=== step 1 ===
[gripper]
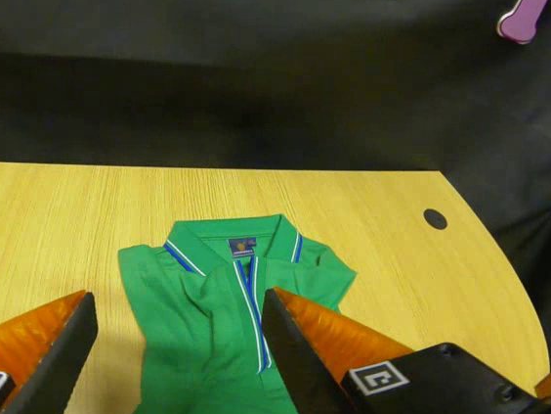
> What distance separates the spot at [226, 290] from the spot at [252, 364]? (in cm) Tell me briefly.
About 8.8 centimetres.
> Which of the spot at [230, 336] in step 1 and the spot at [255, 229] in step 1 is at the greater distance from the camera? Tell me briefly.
Farther: the spot at [255, 229] in step 1
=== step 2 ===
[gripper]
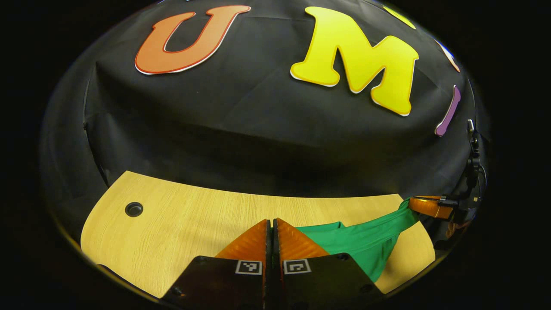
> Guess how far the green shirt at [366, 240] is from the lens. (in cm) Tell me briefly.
22.2 centimetres.
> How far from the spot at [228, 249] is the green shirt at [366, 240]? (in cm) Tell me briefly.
Close to 34.5 centimetres.
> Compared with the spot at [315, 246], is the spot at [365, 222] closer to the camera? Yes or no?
no
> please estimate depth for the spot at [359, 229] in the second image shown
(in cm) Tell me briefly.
It's 25.9 centimetres away.
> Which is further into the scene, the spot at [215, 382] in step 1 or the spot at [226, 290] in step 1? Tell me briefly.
The spot at [226, 290] in step 1 is deeper.
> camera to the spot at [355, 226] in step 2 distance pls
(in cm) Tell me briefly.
Maybe 26.3 centimetres.
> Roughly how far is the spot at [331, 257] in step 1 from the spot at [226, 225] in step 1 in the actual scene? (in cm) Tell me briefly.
Around 13.8 centimetres.
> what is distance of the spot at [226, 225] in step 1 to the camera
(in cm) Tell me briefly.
Somewhere near 35.9 centimetres.
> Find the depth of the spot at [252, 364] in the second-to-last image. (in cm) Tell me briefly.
25.3 centimetres or so.
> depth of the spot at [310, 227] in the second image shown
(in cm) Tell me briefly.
Maybe 27.4 centimetres.
